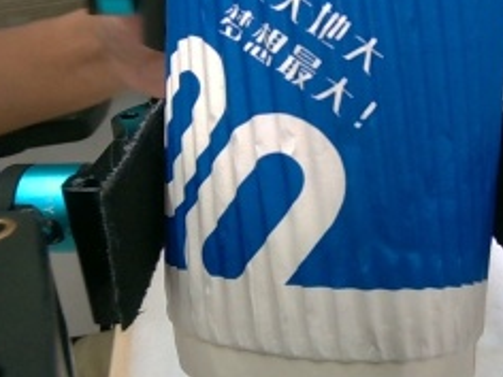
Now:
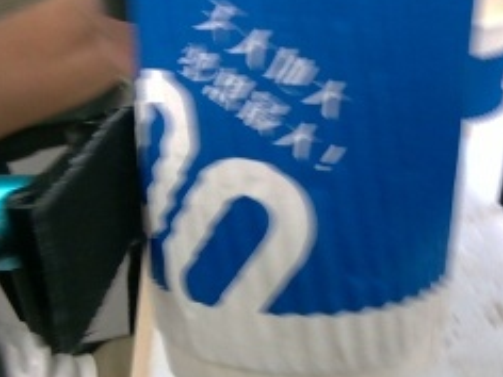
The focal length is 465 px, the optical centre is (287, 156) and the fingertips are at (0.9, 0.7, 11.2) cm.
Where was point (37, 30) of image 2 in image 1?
[48, 43]
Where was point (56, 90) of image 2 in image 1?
[63, 97]
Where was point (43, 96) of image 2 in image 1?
[50, 101]
